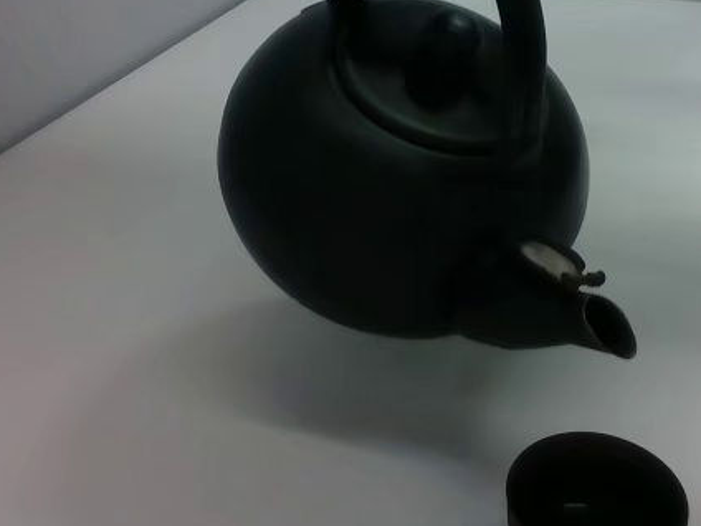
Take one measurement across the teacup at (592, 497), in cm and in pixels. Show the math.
Actual size ≈ 5.1 cm
Opposite edges: (506, 497), (686, 497)
Size in the image = 686 - 506 = 180 px
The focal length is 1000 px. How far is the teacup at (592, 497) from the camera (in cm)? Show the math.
Depth = focal length × actual size / size in the image = 1000 × 5.1 / 180 = 28.3 cm
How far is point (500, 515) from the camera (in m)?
0.324
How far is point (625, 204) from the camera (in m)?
0.502
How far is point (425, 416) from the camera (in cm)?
36.5
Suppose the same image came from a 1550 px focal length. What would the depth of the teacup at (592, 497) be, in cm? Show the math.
Depth = focal length × actual size / size in the image = 1550 × 5.1 / 180 = 43.9 cm
